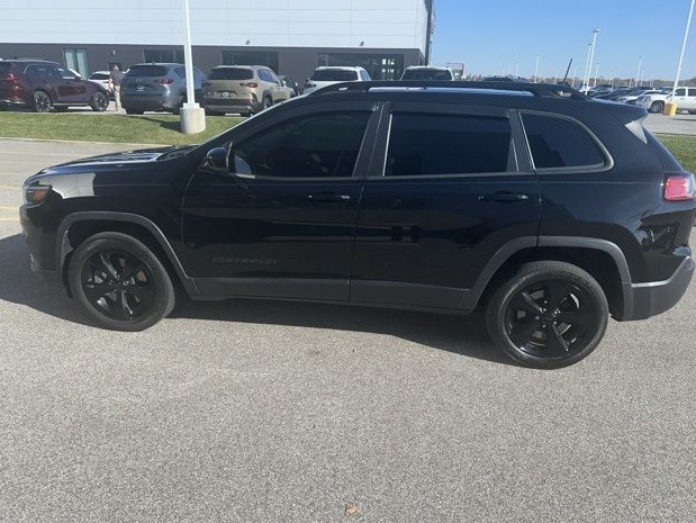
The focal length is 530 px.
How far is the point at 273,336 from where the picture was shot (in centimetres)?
391

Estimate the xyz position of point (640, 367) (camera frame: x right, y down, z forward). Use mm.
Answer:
(1986, 718, 3626)

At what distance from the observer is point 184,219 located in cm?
368

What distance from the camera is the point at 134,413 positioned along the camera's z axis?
2.99 meters

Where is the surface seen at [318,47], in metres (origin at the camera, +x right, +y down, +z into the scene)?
(-2.05, -15.00, 37.45)

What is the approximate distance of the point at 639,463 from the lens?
2.68m

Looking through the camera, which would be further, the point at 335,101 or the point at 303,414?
the point at 335,101

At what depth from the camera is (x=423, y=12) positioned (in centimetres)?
3922

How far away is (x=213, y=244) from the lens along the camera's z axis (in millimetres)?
3704

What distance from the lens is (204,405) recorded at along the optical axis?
308cm

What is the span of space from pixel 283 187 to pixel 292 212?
0.18 meters

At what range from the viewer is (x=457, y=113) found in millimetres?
3494

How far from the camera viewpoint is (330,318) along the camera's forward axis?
4239mm

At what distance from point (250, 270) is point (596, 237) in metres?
2.28

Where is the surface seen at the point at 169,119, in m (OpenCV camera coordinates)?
(-5.29, -4.20, 15.81)

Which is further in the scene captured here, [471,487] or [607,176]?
[607,176]

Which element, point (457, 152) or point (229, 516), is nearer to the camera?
point (229, 516)

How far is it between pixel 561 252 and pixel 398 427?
1.59 m

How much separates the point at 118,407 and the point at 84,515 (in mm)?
818

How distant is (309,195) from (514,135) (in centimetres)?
138

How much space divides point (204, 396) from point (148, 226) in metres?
1.29

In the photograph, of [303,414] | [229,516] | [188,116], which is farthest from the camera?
[188,116]

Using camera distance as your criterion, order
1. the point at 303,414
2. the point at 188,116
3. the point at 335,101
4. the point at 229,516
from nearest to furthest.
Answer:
1. the point at 229,516
2. the point at 303,414
3. the point at 335,101
4. the point at 188,116
